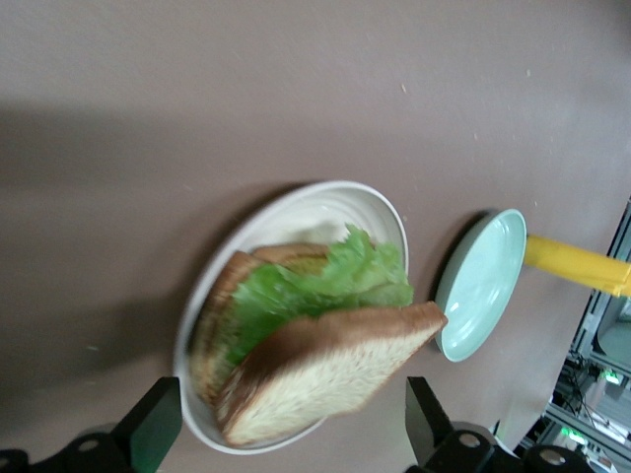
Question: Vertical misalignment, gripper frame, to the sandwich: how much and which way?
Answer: 0.6 inches up

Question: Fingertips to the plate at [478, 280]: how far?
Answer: About 16.0 inches

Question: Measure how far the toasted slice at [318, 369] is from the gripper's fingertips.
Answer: About 1.0 inches

